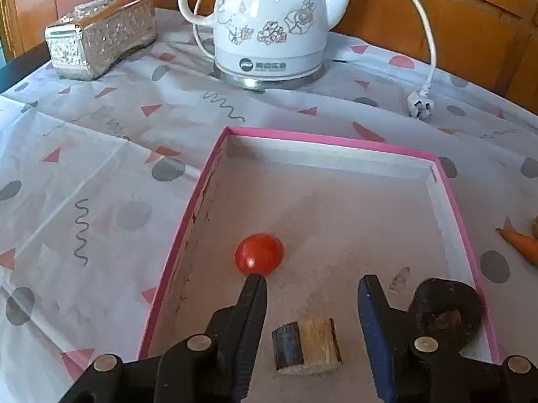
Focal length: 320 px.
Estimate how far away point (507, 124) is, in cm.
39.5
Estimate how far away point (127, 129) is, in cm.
28.7
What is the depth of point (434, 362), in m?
0.07
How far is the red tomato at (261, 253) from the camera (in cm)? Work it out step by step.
Physical size ~ 2.8 cm
Endpoints: (235, 252), (283, 255)
Size in pixels = sqrt((283 - 235)**2 + (255 - 252)**2) = 48 px
Depth = focal length * physical size / size in pixels = 320 * 2.8 / 48 = 18.7 cm
